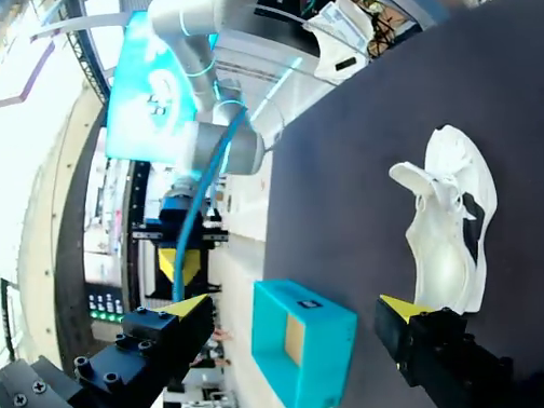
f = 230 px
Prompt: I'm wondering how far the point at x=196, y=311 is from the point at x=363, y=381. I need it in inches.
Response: 20.3 in

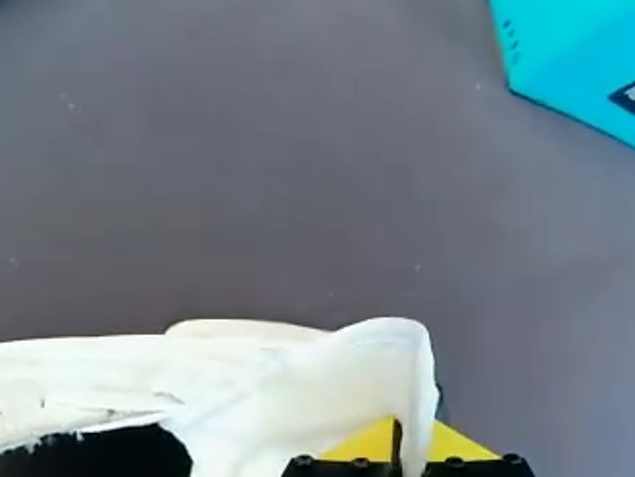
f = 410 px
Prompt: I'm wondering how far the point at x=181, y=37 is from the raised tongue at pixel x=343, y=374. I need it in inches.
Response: 8.1 in

